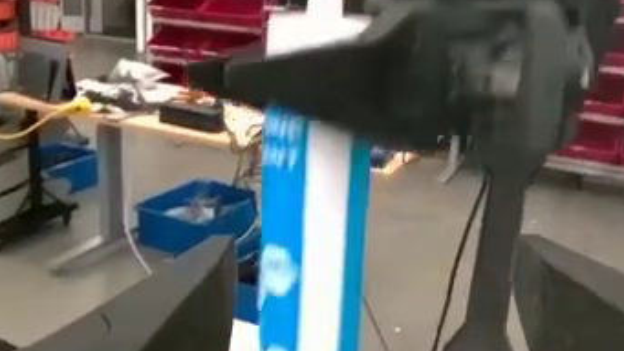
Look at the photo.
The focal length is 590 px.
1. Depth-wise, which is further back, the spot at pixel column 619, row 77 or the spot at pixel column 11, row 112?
That would be the spot at pixel column 619, row 77.
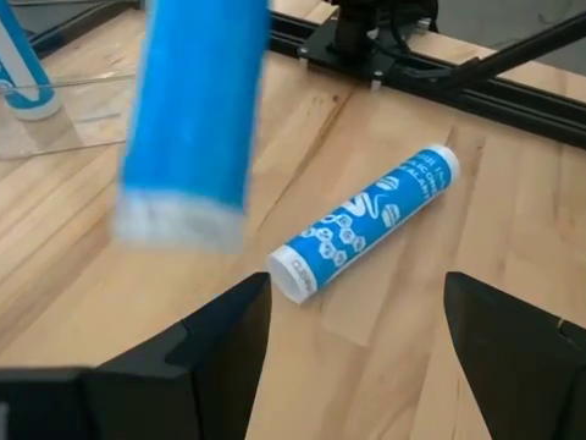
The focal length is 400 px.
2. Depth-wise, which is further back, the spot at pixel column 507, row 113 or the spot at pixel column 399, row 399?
That would be the spot at pixel column 507, row 113.
